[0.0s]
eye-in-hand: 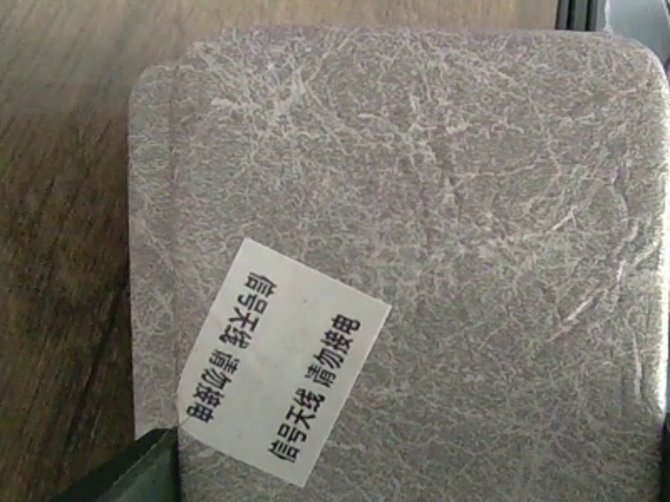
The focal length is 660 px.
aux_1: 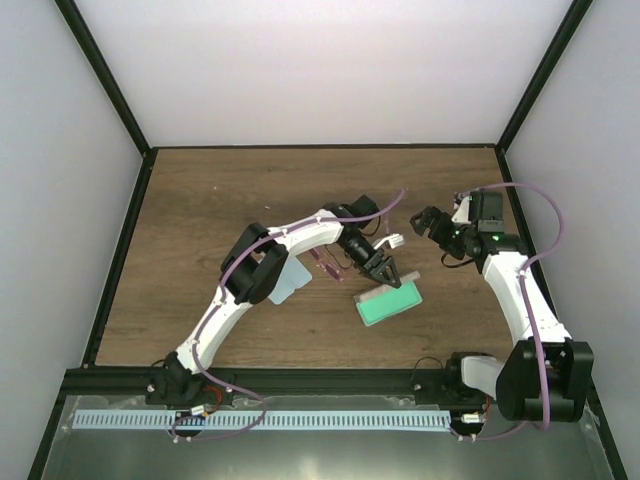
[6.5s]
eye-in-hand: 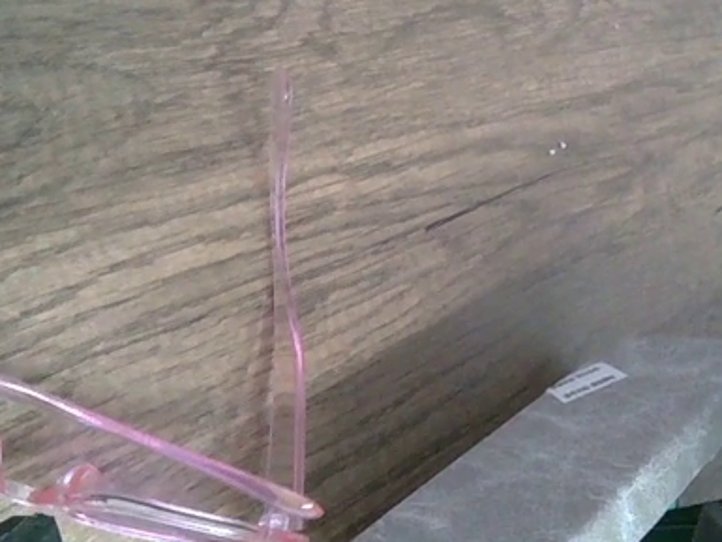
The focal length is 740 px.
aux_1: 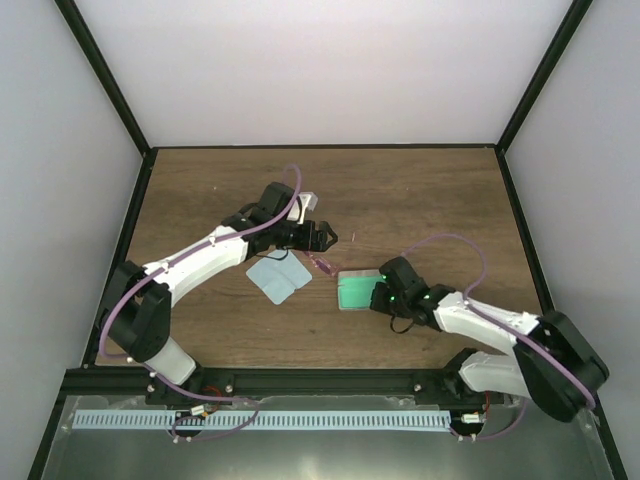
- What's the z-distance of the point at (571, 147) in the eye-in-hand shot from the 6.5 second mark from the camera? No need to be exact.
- The scene depth at the point at (571, 147) in the eye-in-hand shot from the 6.5 second mark is 34 cm.
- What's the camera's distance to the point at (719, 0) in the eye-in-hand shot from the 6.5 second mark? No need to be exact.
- The distance between the lens and the point at (719, 0) in the eye-in-hand shot from the 6.5 second mark is 42 cm.
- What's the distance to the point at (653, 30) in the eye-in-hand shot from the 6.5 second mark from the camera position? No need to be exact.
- The photo places the point at (653, 30) in the eye-in-hand shot from the 6.5 second mark at a depth of 38 cm.
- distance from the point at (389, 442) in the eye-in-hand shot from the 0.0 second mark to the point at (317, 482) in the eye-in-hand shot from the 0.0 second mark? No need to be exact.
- Straight-line distance, the point at (389, 442) in the eye-in-hand shot from the 0.0 second mark to the point at (317, 482) in the eye-in-hand shot from the 0.0 second mark: 1 cm.
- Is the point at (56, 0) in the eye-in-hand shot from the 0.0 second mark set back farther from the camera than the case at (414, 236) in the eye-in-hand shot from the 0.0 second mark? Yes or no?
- Yes.
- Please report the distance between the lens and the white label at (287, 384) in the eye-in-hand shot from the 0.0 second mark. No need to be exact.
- The distance between the camera and the white label at (287, 384) in the eye-in-hand shot from the 0.0 second mark comes out to 9 cm.
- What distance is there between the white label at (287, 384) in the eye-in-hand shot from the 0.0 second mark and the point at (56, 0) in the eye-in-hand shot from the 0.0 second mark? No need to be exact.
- The distance of the white label at (287, 384) in the eye-in-hand shot from the 0.0 second mark from the point at (56, 0) in the eye-in-hand shot from the 0.0 second mark is about 8 cm.
